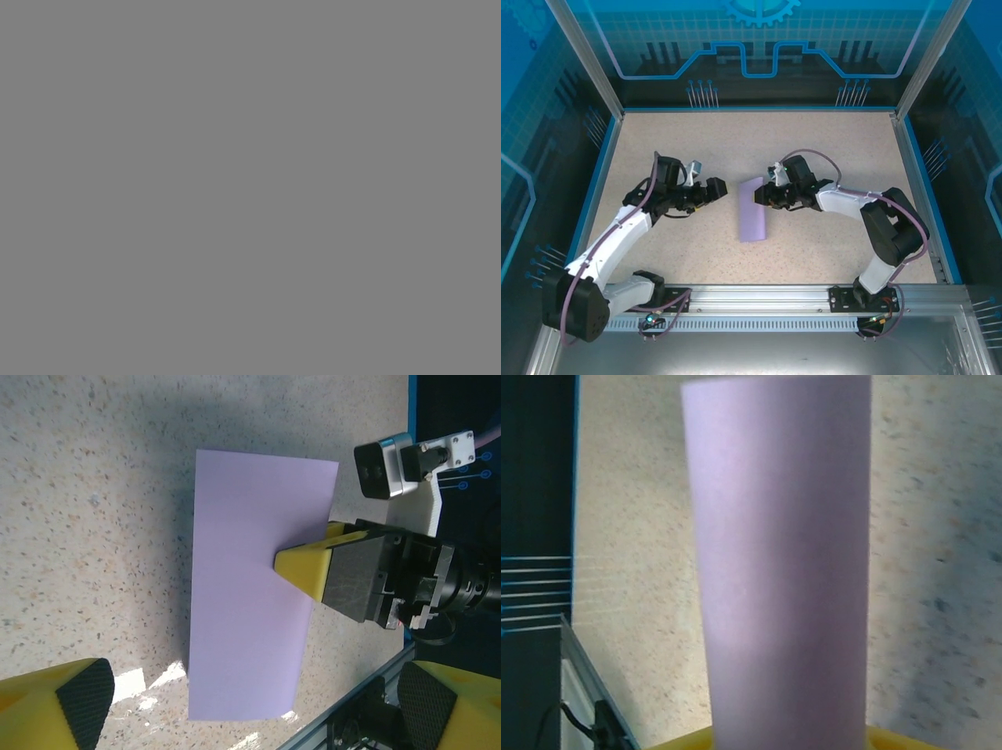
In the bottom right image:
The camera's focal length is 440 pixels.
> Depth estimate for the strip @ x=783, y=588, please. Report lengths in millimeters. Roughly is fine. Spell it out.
fifty-one millimetres
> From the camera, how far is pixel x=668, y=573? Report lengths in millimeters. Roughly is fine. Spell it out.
three hundred forty-six millimetres
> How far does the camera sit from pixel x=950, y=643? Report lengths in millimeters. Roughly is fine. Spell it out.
one hundred forty-eight millimetres
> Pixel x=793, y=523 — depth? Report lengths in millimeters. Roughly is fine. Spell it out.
forty-nine millimetres
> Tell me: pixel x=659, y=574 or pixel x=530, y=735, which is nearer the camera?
pixel x=659, y=574
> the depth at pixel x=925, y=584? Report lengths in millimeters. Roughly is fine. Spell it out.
one hundred fifty-six millimetres
